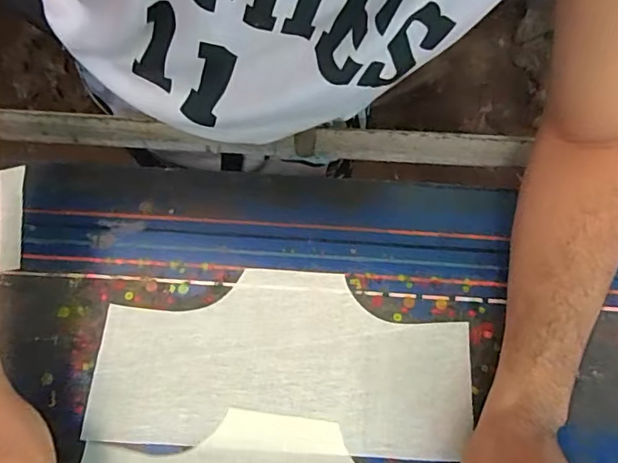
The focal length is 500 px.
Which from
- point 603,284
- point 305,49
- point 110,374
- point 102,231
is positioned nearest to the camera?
point 305,49

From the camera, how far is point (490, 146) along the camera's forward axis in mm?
489

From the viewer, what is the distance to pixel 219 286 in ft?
1.453

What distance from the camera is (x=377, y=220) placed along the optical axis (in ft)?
1.613

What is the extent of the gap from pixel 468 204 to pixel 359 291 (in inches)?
5.87

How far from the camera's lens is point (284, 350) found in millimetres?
420

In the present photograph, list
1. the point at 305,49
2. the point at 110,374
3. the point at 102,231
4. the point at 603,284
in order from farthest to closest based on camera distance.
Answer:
1. the point at 102,231
2. the point at 110,374
3. the point at 603,284
4. the point at 305,49

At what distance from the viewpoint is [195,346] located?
16.51 inches

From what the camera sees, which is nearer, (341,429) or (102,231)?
(341,429)

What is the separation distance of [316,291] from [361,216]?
98 mm

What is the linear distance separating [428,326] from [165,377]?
22.5 cm

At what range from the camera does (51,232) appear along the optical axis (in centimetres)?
47.0

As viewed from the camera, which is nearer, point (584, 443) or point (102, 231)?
point (584, 443)

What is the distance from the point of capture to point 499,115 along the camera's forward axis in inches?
61.70

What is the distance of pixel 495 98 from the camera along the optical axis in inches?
61.75

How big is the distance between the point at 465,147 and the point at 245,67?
0.238 m

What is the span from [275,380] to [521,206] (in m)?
0.249

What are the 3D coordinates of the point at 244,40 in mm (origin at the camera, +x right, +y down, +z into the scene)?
(-40, -118, 326)

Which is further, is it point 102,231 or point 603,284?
point 102,231

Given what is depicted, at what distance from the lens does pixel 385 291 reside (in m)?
0.439

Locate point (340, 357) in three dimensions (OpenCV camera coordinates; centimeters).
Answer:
(2.7, 10.8, 41.7)

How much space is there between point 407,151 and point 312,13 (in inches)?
8.96

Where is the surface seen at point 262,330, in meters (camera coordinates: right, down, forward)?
(-0.039, 0.086, 0.426)
